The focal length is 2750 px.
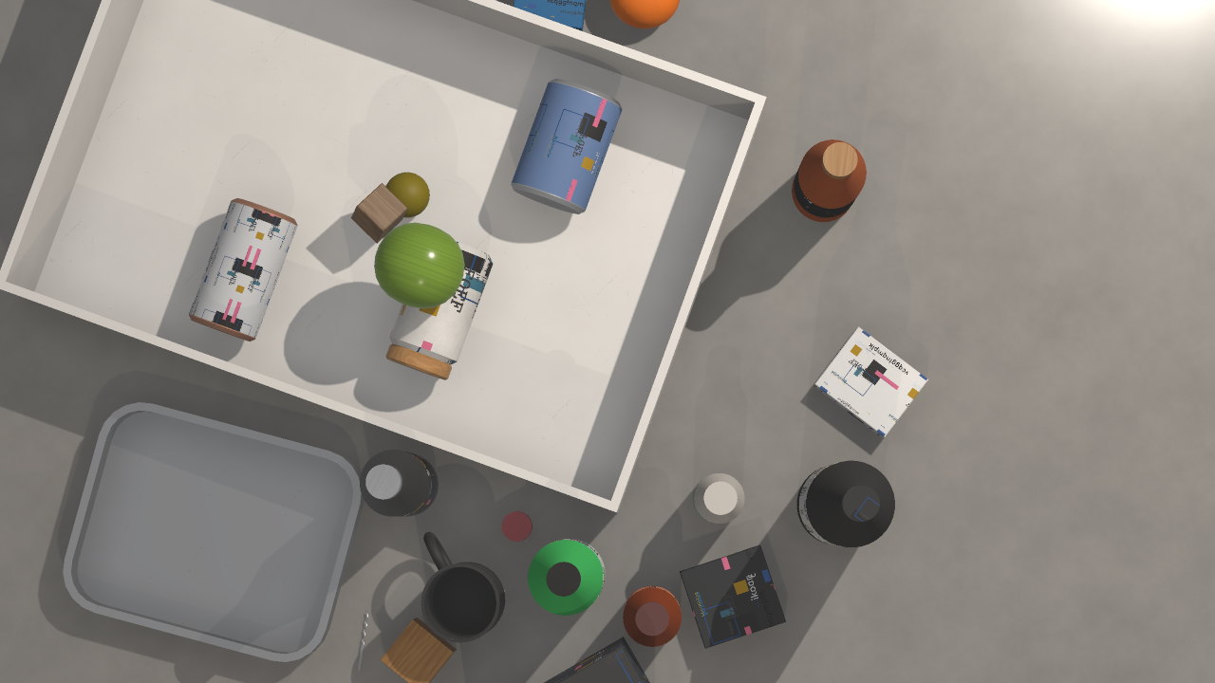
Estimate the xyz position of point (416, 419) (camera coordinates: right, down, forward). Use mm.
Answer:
(-181, 74, 2599)

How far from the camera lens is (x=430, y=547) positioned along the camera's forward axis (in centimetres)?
251.1

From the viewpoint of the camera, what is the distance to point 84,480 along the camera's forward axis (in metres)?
2.60

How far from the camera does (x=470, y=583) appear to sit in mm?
2587

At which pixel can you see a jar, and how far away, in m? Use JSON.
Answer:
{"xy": [440, 324], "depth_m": 2.538}

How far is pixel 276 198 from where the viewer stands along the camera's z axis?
2.61m

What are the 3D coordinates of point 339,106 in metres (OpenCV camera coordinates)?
(-0.255, -0.223, 2.619)

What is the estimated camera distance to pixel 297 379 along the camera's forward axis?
2.60 metres

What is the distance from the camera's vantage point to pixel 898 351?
2.60 metres

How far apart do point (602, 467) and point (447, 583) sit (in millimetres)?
182

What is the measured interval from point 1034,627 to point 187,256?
2.861 feet

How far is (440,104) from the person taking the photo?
261.7 cm

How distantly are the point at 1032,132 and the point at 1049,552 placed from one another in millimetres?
398

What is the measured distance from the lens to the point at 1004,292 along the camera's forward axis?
2.60 meters

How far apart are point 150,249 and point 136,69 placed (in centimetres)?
17.3
